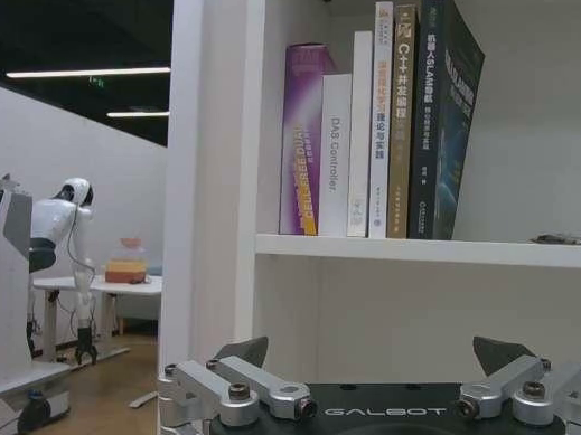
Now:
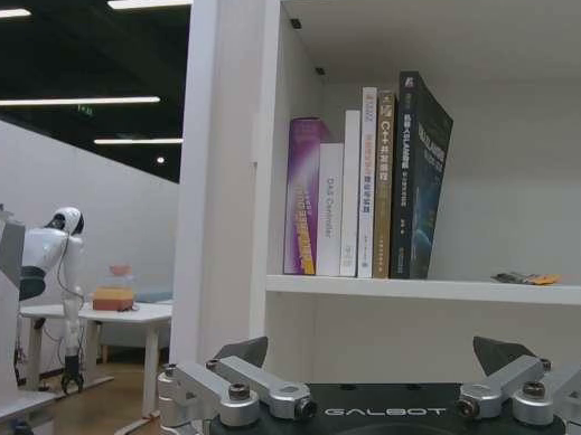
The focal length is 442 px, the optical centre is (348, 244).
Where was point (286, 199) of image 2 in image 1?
[282, 144]
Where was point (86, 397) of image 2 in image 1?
[102, 368]
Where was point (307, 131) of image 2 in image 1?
[307, 60]
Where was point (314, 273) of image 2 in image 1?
[316, 233]
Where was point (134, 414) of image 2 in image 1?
[149, 385]
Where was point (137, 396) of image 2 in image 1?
[152, 368]
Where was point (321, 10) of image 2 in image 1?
out of view
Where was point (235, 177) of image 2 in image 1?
[230, 128]
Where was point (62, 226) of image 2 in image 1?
[71, 197]
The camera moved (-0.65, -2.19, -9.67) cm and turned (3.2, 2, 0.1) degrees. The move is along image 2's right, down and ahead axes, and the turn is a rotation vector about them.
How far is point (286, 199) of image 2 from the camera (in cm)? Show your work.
In image 1: (282, 144)
Lens distortion: small
Corrected for the turn = (282, 144) rotated by (-3.2, -2, -0.1) degrees = (267, 169)
Shift in y = 169 - 199 = -30 px
Pixels from centre = 169 - 244 = -75 px
Depth = (focal length * move down - pixels from centre * move ahead) / shift = (442 * (-2.19) - (-75) * (-9.67)) / (-30) = (-967.98 - 725.25) / (-30) = -1693.23 / (-30) = 56.4 cm
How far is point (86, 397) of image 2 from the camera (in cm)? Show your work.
In image 1: (102, 368)
Lens distortion: small
Corrected for the turn = (102, 368) rotated by (-3.2, -2, -0.1) degrees = (77, 398)
Shift in x = 77 - 86 = -9 px, too small to triangulate
Depth ~ 328.0 cm
